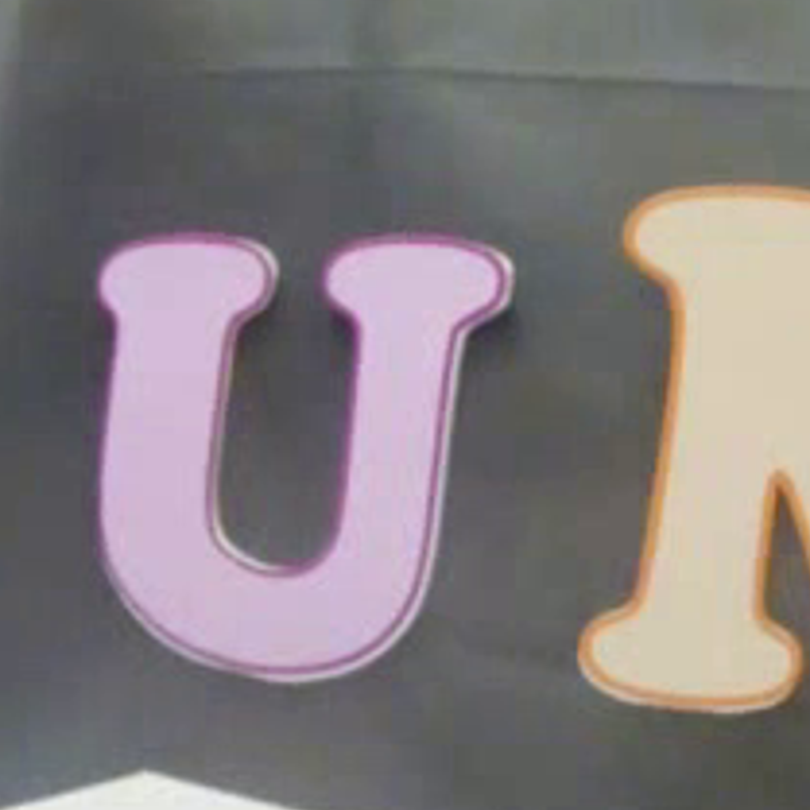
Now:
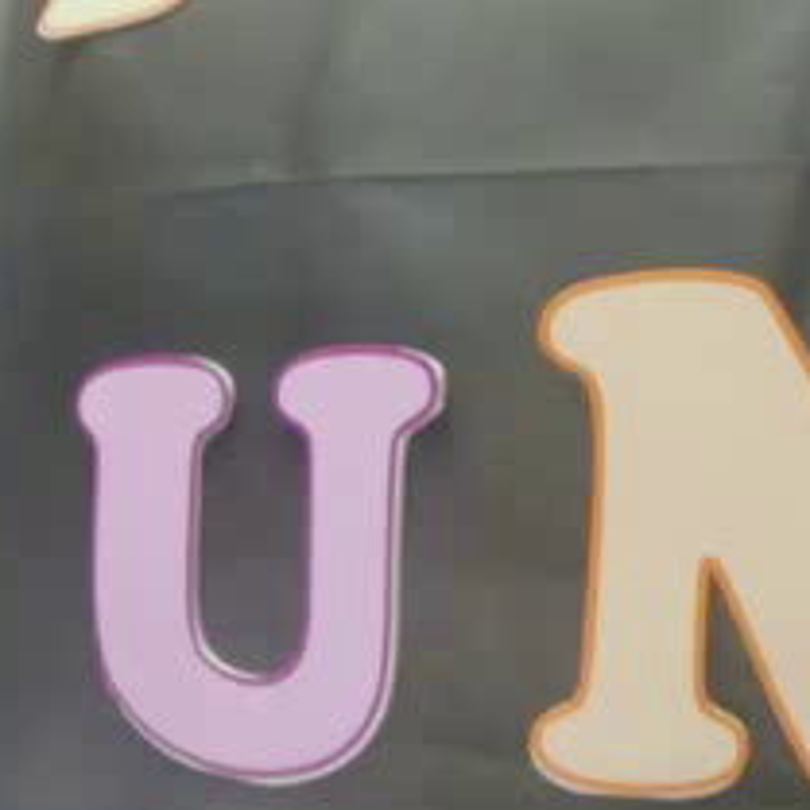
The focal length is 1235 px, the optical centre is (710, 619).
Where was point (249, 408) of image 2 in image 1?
[294, 294]
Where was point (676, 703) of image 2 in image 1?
[732, 616]
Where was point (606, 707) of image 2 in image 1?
[660, 616]
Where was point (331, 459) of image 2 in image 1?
[381, 350]
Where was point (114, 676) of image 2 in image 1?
[117, 562]
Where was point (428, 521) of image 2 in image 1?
[479, 420]
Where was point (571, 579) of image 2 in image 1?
[635, 486]
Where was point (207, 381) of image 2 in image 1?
[249, 264]
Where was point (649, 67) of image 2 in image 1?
out of view
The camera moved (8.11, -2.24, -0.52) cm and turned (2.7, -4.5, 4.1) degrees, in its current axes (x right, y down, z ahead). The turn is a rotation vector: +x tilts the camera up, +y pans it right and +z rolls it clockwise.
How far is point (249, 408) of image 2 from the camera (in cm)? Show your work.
In image 1: (294, 294)
Lens distortion: too large to triangulate
Depth by eye ≈ 74.1 cm
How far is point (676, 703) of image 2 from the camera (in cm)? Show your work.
In image 1: (732, 616)
Lens distortion: too large to triangulate
Depth by eye ≈ 66.7 cm
